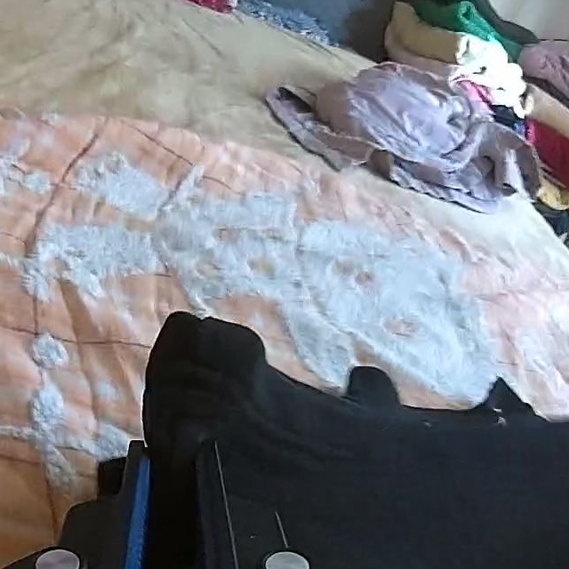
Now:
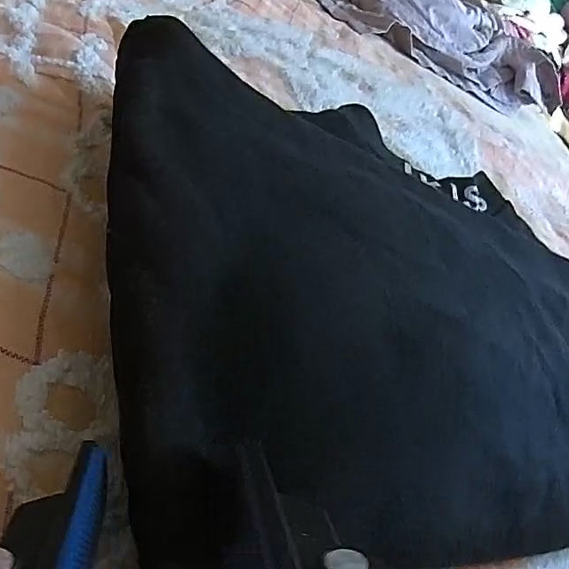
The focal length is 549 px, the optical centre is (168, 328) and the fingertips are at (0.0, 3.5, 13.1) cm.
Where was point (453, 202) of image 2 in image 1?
[478, 425]
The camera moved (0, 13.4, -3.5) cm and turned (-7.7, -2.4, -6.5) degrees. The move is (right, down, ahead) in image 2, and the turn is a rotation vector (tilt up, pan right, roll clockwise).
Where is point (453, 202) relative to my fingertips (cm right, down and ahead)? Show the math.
Same point in image 1: (478, 425)
Lens distortion: too large to triangulate
Depth ≈ 29.3 cm
Right of the camera ≈ 17.2 cm
Down from the camera ≈ -7.6 cm
From the fingertips = (right, down, depth) - fingertips = (17.2, -7.6, 29.3) - (0.0, 3.5, 13.1) = (17.2, -11.1, 16.2) cm
Between the fingers? no
